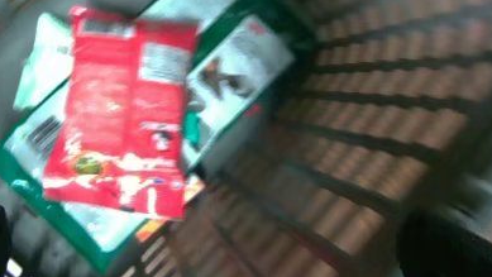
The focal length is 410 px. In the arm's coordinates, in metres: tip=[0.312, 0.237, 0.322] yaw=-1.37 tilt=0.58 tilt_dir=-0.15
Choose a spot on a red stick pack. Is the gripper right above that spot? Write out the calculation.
Red stick pack: pixel (111, 167)
Going straight down, the gripper lands at: (134, 151)
Error right in the picture ≈ -0.017 m
Error up in the picture ≈ -0.013 m
Picture right, in the arm's axes = (cos(yaw), sin(yaw)) = (cos(-1.37), sin(-1.37)) = (0.199, -0.980)
Picture up, in the arm's axes = (-sin(yaw), cos(yaw)) = (0.980, 0.199)
Move = error right × picture right + error up × picture up = -0.017 × (0.199, -0.980) + (-0.013) × (0.980, 0.199) = (-0.016, 0.014) m
Goal = tip + move = (0.312, 0.237) + (-0.016, 0.014) = (0.296, 0.251) m
Distance to move = √((-0.016)² + 0.014²) = 0.021 m
Lined up (within 0.02 m)? 0.021 ≥ 0.02, so no
